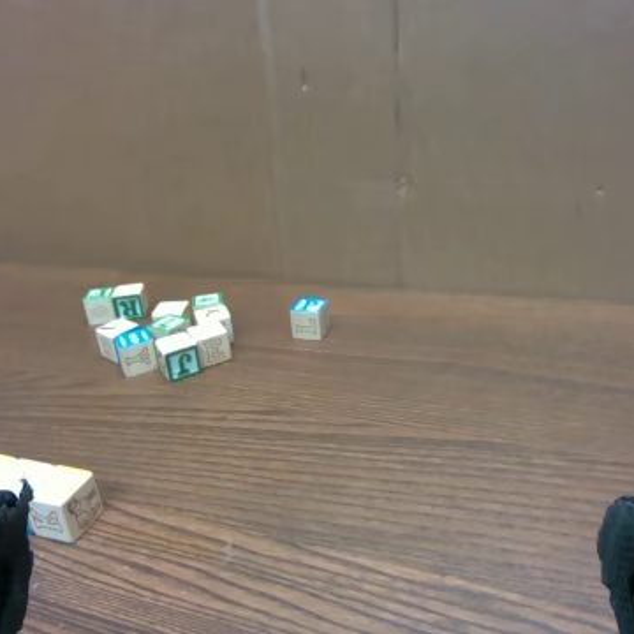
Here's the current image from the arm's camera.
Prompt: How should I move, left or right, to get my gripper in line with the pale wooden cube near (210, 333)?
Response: left

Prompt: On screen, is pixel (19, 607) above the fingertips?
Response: no

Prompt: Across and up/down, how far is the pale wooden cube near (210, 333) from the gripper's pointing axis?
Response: left: 10.8 cm, then down: 15.7 cm

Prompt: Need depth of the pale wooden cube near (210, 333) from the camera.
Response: 51.2 cm

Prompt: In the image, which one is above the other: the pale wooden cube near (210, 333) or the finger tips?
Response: the pale wooden cube near (210, 333)

